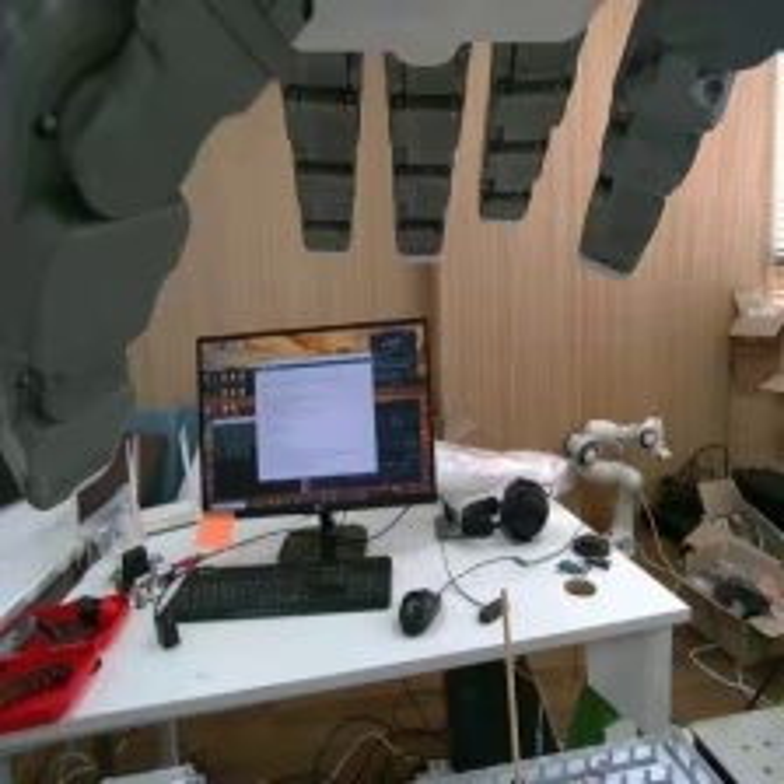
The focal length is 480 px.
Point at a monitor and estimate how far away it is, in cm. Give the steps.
Pixel: (323, 421)
Endpoints: (200, 451), (431, 434)
Apparent span = √((431 - 200)² + (451 - 434)²) = 232 px
True span ≈ 52.9 cm
Distance from the camera = focal length × true span / apparent span = 480 × 52.9 / 232 = 109.4 cm
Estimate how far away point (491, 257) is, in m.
2.675
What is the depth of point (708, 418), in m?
2.998
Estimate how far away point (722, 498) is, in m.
2.398
